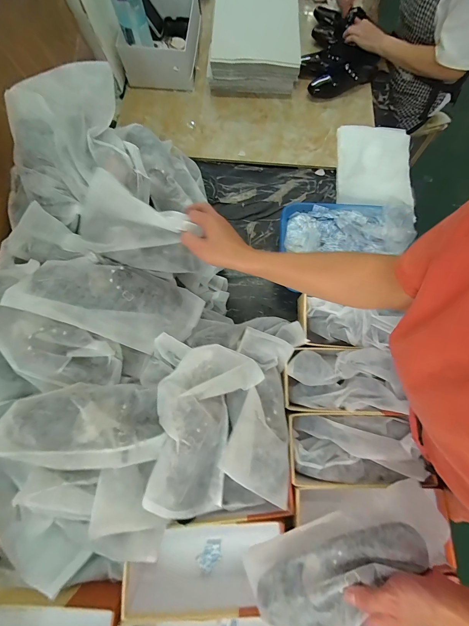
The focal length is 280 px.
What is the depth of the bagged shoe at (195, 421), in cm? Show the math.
Opposite edges: (223, 346), (164, 518)
Real size across the line of sight: about 30.6 cm
Size in the image = sqrt((223 - 164)^2 + (518 - 346)^2) = 182 px
Distance = focal length * real size / size in the image = 280 * 30.6 / 182 = 47.1 cm
